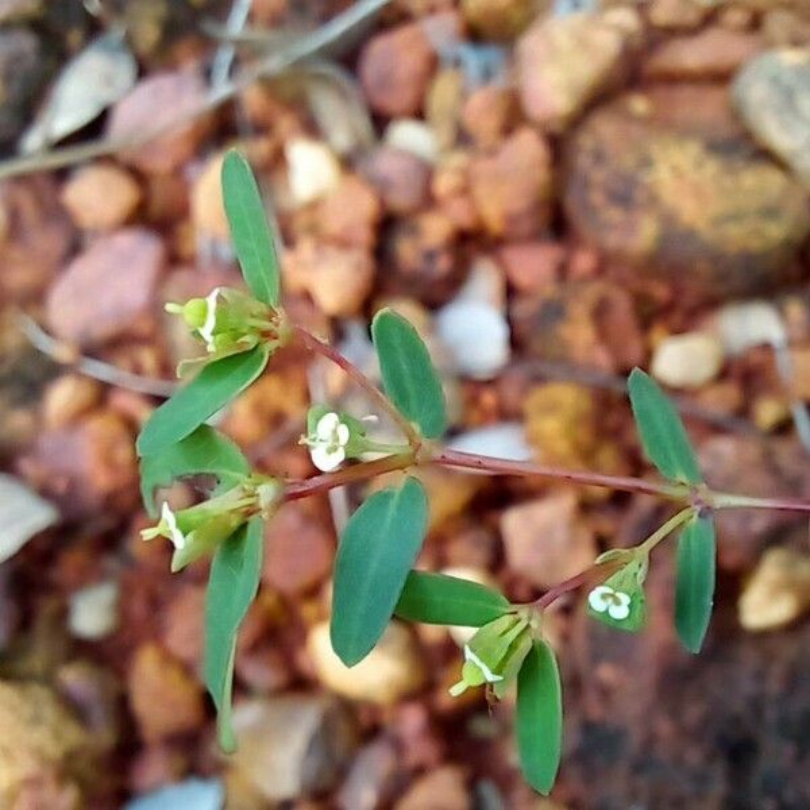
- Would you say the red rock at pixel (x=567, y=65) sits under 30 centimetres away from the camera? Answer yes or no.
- yes
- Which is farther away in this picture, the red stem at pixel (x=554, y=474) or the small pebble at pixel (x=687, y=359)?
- the small pebble
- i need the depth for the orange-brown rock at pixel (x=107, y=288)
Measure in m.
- 0.148 metres
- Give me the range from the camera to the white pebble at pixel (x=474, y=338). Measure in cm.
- 14.4 centimetres
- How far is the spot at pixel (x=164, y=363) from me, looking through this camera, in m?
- 0.147 metres
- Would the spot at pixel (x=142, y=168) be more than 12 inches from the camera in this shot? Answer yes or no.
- no
